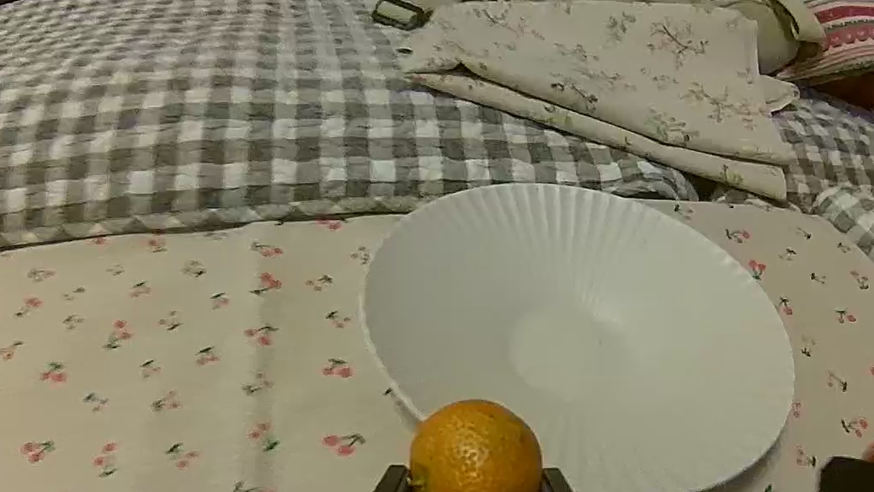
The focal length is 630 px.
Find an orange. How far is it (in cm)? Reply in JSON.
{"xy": [477, 472], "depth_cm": 13.9}
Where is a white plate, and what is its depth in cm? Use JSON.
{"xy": [652, 442], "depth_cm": 26.7}
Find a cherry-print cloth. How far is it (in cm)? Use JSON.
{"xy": [63, 375], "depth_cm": 27.1}
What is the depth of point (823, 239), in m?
0.403
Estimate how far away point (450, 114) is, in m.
0.412
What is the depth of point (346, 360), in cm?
30.6
